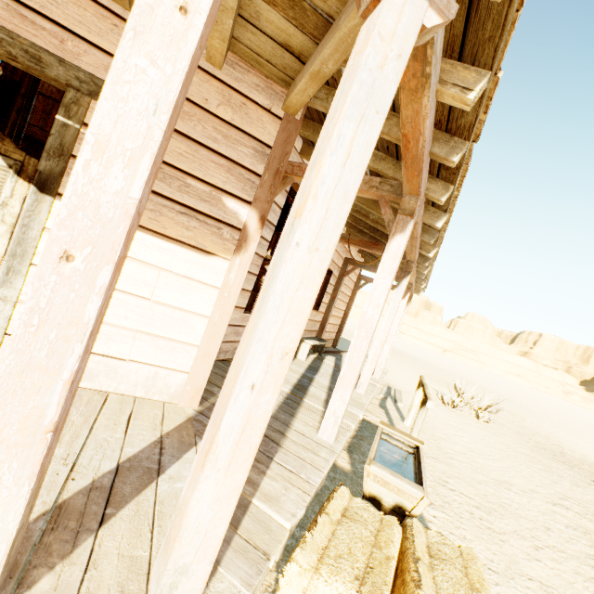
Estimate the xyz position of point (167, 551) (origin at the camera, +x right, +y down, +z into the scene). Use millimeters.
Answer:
(-498, 979, 1142)

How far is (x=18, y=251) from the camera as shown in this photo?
2.09m

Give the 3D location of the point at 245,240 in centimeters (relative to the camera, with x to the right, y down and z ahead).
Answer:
(-46, -50, 265)

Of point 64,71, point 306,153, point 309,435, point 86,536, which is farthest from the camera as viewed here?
point 306,153

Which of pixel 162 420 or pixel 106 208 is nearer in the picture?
pixel 106 208

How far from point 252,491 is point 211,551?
0.83 m

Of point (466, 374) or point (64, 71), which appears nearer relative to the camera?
point (64, 71)

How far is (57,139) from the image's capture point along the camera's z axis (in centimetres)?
208

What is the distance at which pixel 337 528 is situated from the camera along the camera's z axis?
191 cm

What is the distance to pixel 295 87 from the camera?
7.61ft

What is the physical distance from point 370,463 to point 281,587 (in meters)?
1.48

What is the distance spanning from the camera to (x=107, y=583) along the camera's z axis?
1.14m

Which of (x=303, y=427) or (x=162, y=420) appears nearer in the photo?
(x=162, y=420)

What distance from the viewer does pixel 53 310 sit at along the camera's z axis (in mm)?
851

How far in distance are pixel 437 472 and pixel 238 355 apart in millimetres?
4598

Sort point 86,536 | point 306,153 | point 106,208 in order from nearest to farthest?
1. point 106,208
2. point 86,536
3. point 306,153

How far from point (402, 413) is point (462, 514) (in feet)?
11.6

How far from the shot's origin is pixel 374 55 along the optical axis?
110 cm

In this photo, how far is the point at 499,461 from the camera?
6055 mm

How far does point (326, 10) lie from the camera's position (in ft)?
5.90

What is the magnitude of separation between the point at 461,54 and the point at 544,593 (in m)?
4.35

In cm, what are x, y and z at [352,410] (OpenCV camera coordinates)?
(80, 165, 432)

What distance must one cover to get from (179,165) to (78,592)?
2.52m
